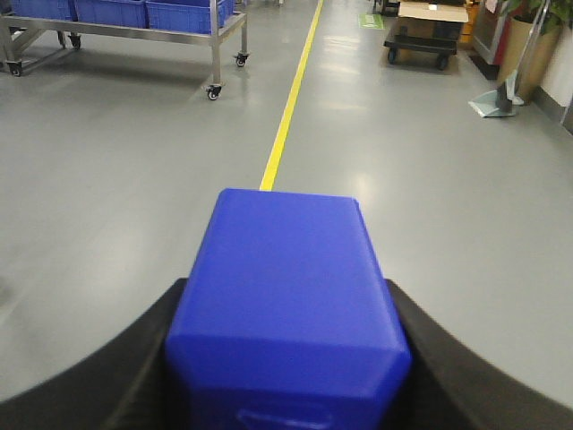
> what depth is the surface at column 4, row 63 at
303 cm
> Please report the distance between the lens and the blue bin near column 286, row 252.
12 cm
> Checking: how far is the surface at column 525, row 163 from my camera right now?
237 cm
